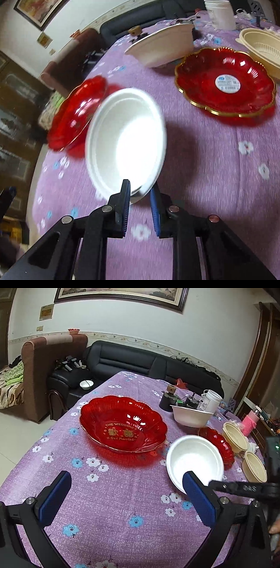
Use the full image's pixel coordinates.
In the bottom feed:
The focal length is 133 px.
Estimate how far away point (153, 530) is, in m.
0.166
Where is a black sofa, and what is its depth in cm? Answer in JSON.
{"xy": [138, 361], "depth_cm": 137.1}
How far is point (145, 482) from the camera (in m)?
0.237
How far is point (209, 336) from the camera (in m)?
1.149
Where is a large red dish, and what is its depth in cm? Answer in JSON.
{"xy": [122, 425], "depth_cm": 33.8}
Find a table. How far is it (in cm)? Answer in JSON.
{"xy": [106, 514], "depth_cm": 17.5}
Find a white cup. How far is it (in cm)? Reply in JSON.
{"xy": [210, 400], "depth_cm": 52.5}
